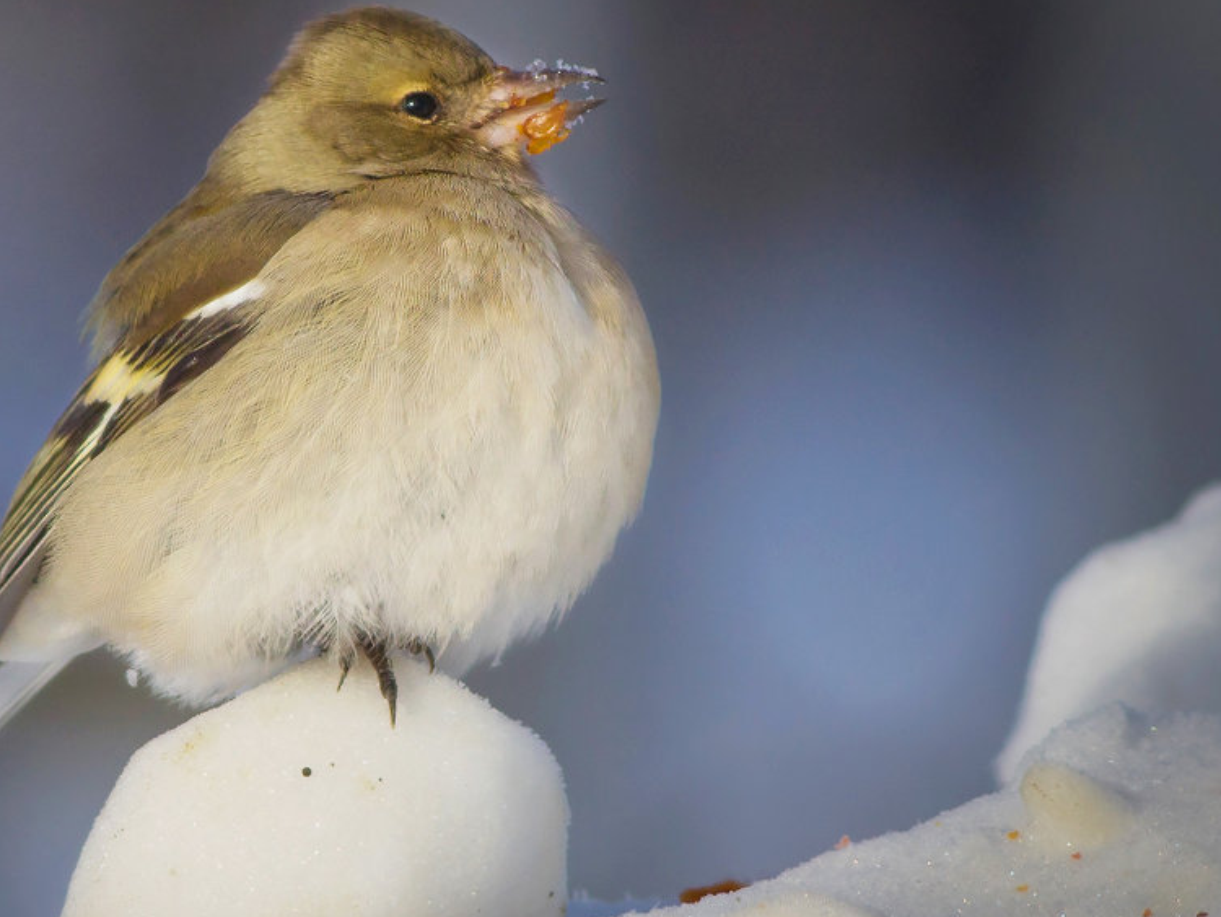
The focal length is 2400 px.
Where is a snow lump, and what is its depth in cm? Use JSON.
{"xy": [311, 834], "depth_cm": 26.3}
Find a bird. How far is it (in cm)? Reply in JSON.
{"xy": [315, 416], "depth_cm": 29.2}
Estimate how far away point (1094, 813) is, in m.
0.24
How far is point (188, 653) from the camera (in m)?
0.30
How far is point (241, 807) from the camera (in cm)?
26.7
